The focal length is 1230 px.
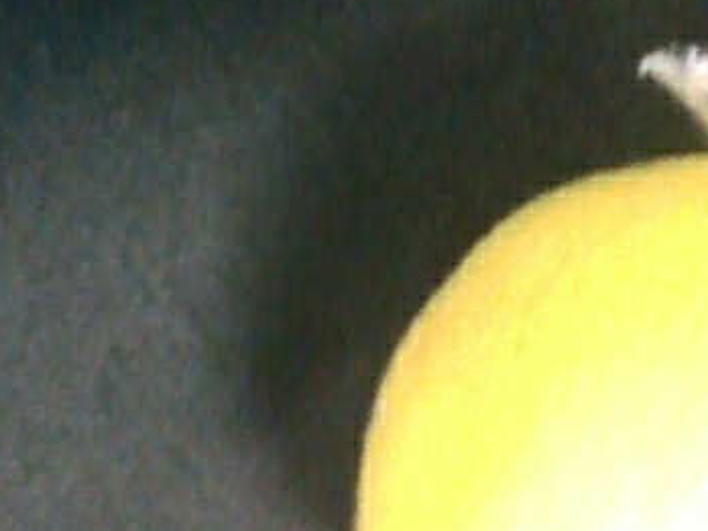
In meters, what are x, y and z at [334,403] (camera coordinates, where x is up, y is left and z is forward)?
(-0.017, 0.002, 0.151)

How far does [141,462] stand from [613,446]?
0.078m

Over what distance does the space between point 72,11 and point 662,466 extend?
96mm

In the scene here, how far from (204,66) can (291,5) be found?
1.3 cm

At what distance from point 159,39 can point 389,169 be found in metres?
0.032

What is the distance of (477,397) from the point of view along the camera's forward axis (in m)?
0.101

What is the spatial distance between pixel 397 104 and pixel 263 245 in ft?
0.077

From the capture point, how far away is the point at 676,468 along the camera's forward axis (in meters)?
0.088

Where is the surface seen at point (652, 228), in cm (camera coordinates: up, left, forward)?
(0.3, -2.4, 10.0)

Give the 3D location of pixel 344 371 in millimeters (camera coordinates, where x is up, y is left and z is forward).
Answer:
(-13, 1, 151)

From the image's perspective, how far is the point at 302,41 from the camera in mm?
149

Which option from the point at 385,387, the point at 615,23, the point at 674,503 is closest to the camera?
the point at 674,503

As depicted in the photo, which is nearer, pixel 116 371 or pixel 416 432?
pixel 416 432

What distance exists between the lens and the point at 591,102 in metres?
0.145

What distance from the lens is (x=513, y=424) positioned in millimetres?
96

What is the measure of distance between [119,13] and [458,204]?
0.047 metres

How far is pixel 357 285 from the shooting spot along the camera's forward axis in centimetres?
15.0

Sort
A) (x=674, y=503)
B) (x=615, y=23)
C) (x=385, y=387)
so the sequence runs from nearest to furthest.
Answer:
(x=674, y=503) < (x=385, y=387) < (x=615, y=23)

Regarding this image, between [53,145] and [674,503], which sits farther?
[53,145]

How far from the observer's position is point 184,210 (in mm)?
152

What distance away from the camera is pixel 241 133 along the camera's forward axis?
0.150 metres

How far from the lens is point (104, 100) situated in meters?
0.152

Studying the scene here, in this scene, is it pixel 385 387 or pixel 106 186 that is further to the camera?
pixel 106 186
